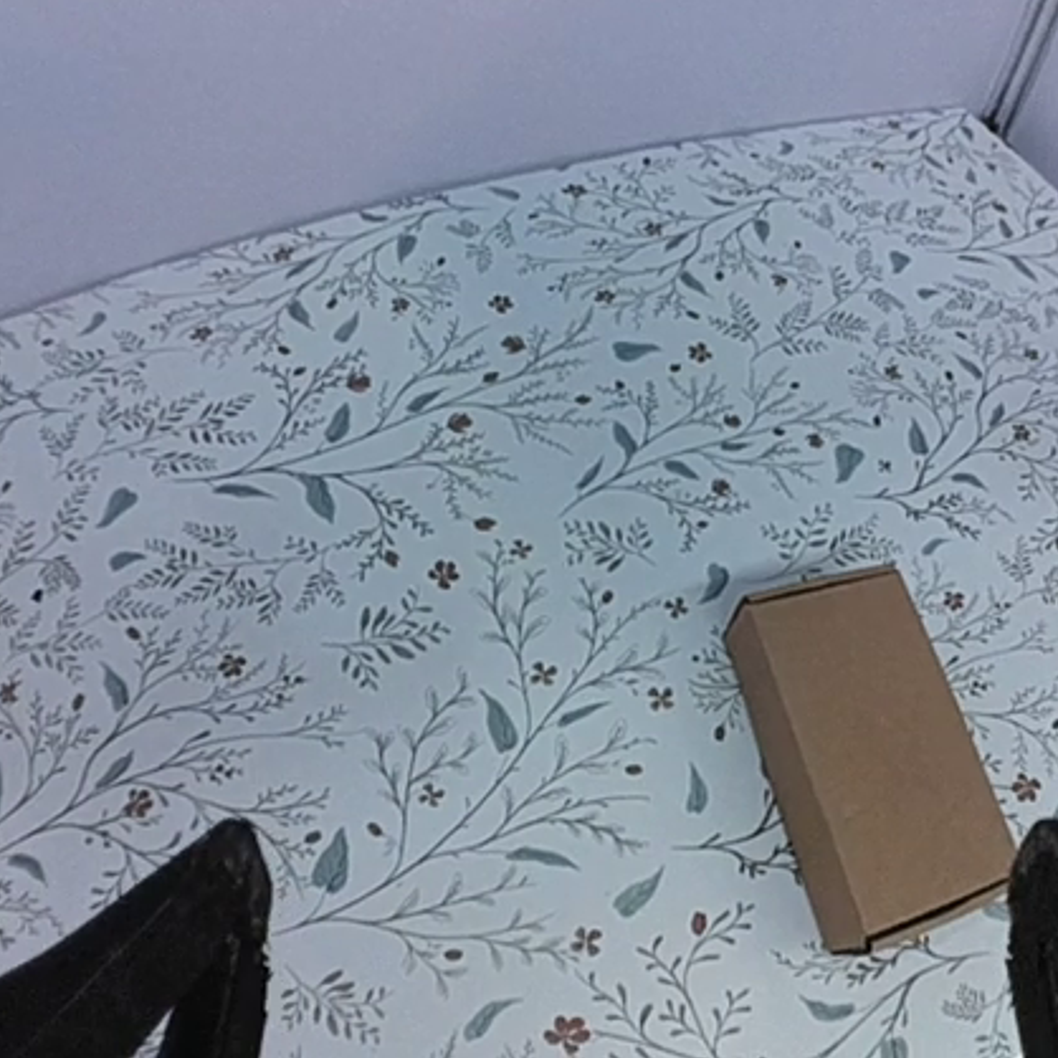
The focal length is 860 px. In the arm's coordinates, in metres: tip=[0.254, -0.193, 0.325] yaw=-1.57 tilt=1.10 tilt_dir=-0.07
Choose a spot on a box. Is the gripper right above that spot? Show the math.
Box: pixel (894, 826)
Where the gripper would land: (539, 980)
Offset right in the image ≈ 0.156 m
Offset up in the image ≈ 0.066 m
Image right, in the arm's axes = (cos(yaw), sin(yaw)) = (cos(-1.57), sin(-1.57)) = (0.001, -1.000)
Image up, in the arm's axes = (-sin(yaw), cos(yaw)) = (1.000, 0.001)
Move = offset right × image right + offset up × image up = 0.156 × (0.001, -1.000) + 0.066 × (1.000, 0.001) = (0.066, -0.156) m
New position = tip + move = (0.254, -0.193) + (0.066, -0.156) = (0.320, -0.349) m
Distance to move = √(0.066² + (-0.156)²) = 0.169 m
Lined up (within 0.02 m)? 0.169 ≥ 0.02, so no
